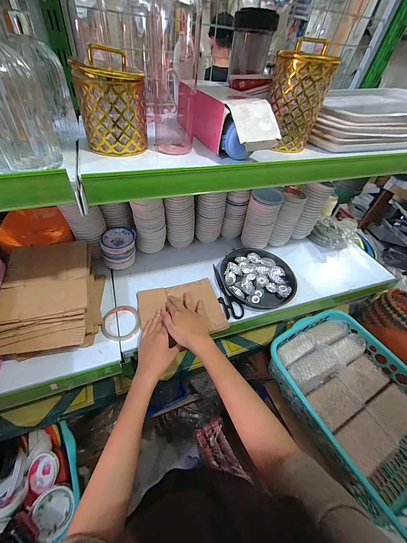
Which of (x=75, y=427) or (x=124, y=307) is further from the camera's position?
(x=75, y=427)

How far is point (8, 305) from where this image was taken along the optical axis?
41.7 centimetres

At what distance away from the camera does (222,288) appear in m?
0.651

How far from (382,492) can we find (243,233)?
746 mm

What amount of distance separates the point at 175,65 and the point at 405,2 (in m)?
0.687

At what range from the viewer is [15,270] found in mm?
461

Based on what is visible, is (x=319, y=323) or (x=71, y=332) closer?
(x=71, y=332)

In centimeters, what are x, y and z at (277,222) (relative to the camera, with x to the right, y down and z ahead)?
(22.6, -15.6, 71.0)

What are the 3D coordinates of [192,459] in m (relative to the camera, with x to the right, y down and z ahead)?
(-0.070, 1.004, 1.230)

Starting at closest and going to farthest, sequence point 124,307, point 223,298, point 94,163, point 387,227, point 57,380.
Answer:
point 94,163 → point 57,380 → point 124,307 → point 223,298 → point 387,227

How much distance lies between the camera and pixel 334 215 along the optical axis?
248.8 centimetres

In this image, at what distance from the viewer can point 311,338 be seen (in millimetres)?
693

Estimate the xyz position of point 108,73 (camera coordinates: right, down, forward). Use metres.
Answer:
(-0.132, -0.274, 0.289)

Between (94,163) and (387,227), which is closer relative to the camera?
(94,163)

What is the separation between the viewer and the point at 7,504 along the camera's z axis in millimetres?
523

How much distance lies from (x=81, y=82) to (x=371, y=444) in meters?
0.902

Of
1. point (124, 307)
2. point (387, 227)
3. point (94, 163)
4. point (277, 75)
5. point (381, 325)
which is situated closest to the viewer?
point (94, 163)

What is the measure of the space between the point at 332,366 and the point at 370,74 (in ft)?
2.899

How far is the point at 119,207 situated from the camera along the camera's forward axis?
59.8cm

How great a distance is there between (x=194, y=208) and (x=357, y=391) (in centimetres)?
67.9

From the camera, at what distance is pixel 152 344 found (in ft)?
1.562

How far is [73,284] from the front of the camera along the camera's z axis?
1.531ft

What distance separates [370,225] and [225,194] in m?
2.247
